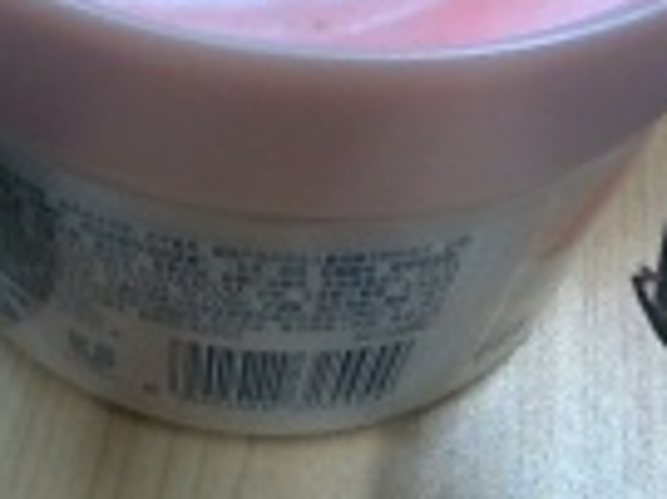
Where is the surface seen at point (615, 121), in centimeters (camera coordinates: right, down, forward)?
(2.3, -1.1, 9.1)

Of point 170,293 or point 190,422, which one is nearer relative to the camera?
point 170,293

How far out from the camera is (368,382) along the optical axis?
0.119 meters

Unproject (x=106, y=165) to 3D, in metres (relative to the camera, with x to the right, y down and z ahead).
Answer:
(-0.019, -0.007, 0.087)

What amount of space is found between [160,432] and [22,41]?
6.5 centimetres

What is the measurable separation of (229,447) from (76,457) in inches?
0.71

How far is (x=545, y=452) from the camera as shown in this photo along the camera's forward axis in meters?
0.136

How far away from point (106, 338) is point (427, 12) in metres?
0.054

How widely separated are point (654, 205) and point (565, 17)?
84 mm

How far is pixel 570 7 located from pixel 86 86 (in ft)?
0.119

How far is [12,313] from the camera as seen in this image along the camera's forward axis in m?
0.121

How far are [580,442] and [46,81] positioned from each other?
0.279 feet

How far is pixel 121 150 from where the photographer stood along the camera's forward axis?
8.5 cm

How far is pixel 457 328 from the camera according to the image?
0.116m

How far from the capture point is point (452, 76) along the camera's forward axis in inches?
2.99

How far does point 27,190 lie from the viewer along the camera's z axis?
0.084 metres

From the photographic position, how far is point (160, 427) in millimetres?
130

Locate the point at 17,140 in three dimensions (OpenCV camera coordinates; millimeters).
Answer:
(-24, -8, 78)

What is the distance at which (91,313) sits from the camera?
0.104 m
